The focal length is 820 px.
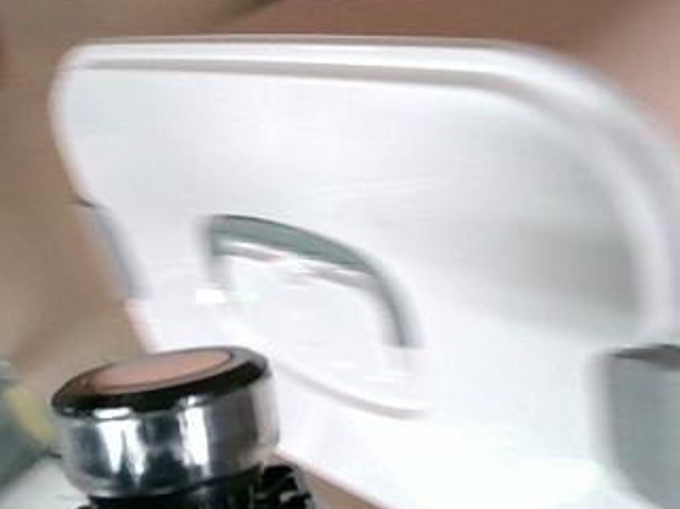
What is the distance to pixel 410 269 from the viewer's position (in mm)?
295

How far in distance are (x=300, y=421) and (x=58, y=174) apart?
1.756ft

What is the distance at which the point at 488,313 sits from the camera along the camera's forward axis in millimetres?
280

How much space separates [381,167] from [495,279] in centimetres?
5.2

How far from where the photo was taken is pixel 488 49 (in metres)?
0.238

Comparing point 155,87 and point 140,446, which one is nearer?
point 140,446

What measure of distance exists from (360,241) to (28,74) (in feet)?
1.875

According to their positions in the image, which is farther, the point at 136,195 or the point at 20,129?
the point at 20,129

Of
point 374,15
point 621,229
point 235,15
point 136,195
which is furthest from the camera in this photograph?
point 235,15

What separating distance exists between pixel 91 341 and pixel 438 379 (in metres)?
0.843

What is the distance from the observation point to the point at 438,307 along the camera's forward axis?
29.6cm

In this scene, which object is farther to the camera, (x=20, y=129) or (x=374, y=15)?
(x=20, y=129)

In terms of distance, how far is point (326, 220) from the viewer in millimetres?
311

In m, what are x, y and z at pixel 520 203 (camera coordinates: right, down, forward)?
(0.052, -0.015, 0.246)

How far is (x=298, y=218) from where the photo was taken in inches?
12.66

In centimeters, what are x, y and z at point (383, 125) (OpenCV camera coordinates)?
(1.3, -4.1, 26.5)

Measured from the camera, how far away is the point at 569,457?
29.3cm

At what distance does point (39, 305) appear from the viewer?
114.3cm

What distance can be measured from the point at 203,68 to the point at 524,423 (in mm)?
179

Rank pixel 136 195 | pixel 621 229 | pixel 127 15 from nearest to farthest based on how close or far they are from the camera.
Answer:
pixel 621 229 → pixel 136 195 → pixel 127 15

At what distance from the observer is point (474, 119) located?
0.241 metres

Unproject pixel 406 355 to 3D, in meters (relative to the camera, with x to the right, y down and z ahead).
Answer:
(0.026, 0.040, 0.326)

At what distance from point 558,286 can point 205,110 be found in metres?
0.154
